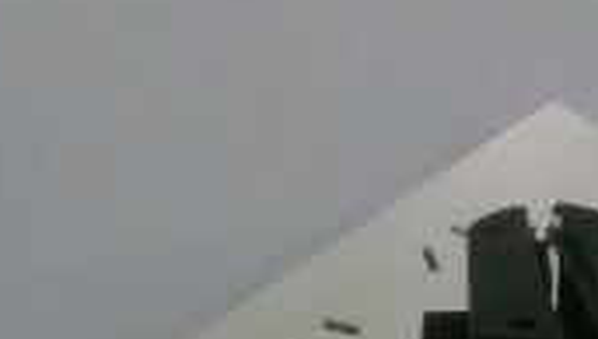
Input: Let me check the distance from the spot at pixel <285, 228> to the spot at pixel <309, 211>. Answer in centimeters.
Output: 1.0 centimeters.
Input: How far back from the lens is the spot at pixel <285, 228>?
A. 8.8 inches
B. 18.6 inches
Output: A.
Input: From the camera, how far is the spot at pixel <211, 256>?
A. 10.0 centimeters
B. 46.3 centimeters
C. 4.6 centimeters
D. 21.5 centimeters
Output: D.
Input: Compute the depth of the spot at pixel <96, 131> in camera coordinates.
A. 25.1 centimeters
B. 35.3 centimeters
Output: A.
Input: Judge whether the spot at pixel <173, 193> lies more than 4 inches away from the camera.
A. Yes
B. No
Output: A.
